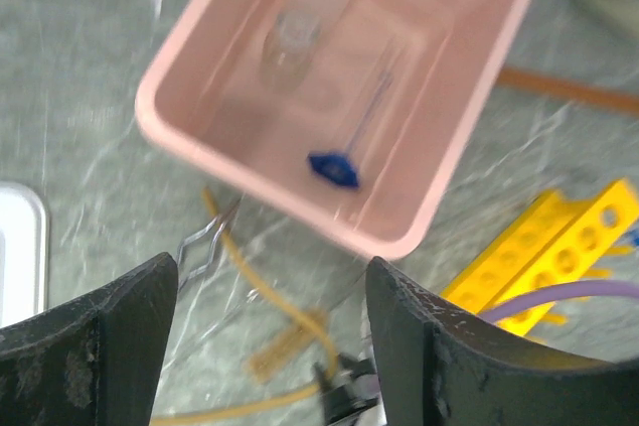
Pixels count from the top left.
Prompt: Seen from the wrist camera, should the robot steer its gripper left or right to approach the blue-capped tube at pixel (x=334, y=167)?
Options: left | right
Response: right

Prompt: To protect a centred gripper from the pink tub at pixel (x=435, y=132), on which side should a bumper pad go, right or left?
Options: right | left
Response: right

